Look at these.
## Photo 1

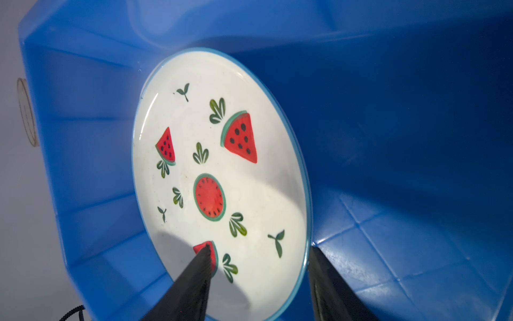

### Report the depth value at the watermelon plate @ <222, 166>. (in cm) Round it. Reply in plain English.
From the lens, the watermelon plate @ <222, 166> is about 14cm away.

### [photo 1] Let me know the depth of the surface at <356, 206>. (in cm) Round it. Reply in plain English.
By my estimate, the surface at <356, 206> is 12cm from the camera.

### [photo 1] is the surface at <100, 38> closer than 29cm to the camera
Yes

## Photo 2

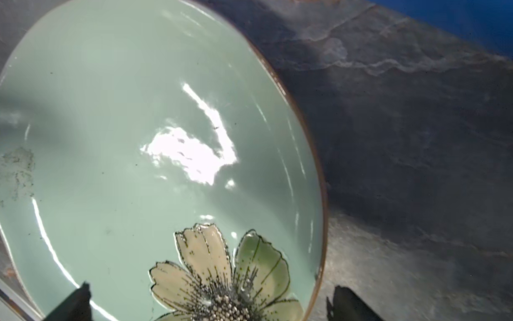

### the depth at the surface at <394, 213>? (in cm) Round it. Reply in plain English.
The photo places the surface at <394, 213> at a depth of 14cm.

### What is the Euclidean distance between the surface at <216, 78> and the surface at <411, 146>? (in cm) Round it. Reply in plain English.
Going straight from the surface at <216, 78> to the surface at <411, 146> covers 9cm.

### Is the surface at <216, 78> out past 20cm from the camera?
No

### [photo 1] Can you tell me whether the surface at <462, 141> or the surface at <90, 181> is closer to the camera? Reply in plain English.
Of the surface at <90, 181> and the surface at <462, 141>, the one nearer the lens is the surface at <462, 141>.

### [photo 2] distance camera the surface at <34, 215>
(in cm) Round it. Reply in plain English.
The z-distance from the camera to the surface at <34, 215> is 16cm.

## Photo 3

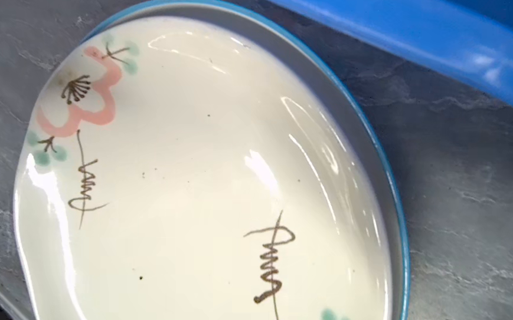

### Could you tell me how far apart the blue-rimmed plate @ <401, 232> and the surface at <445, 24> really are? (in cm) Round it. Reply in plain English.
The surface at <445, 24> lies at a distance from the blue-rimmed plate @ <401, 232> of about 8cm.

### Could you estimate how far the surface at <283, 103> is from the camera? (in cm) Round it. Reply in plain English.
The distance from the camera to the surface at <283, 103> comes out to 15cm.

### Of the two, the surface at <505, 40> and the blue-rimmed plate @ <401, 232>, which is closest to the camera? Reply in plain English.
Comparing how far the surface at <505, 40> and the blue-rimmed plate @ <401, 232> are from the camera, the nearer is the surface at <505, 40>.

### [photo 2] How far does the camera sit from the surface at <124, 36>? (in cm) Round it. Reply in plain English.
From where the picture was taken, the surface at <124, 36> is about 11cm away.

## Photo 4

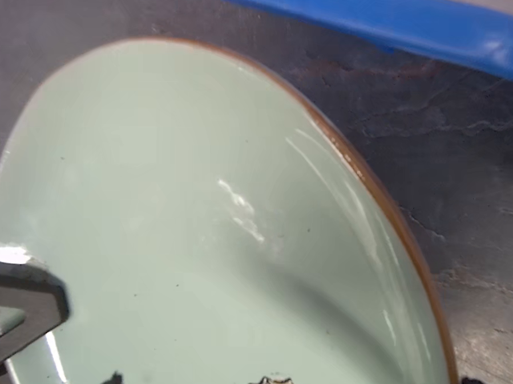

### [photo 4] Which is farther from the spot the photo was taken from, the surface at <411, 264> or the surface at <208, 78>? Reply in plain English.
Ranking the surface at <411, 264> and the surface at <208, 78> by depth, the farther comes out as the surface at <208, 78>.

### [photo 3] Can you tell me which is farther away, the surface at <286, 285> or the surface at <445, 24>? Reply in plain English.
Of the pair the surface at <286, 285> and the surface at <445, 24>, the one farther out is the surface at <286, 285>.

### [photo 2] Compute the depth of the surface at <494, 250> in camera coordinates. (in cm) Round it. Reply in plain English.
The range from the camera to the surface at <494, 250> is 13cm.

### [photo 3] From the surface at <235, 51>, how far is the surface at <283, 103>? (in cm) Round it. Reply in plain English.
The Euclidean distance from the surface at <235, 51> to the surface at <283, 103> measures 3cm.

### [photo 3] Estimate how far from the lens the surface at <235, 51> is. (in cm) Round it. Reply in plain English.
The photo places the surface at <235, 51> at a depth of 16cm.

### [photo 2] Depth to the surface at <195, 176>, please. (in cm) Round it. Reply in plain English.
By my estimate, the surface at <195, 176> is 14cm from the camera.

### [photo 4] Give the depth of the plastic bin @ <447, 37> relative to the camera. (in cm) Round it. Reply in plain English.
The depth at the plastic bin @ <447, 37> is 9cm.

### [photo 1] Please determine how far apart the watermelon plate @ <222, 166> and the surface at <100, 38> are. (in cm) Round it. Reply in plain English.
Measured in 3D, the distance from the watermelon plate @ <222, 166> to the surface at <100, 38> is 15cm.

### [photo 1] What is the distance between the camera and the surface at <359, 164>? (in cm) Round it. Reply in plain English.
The distance from the camera to the surface at <359, 164> comes out to 11cm.

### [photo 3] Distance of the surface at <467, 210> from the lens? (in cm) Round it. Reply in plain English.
The photo places the surface at <467, 210> at a depth of 17cm.

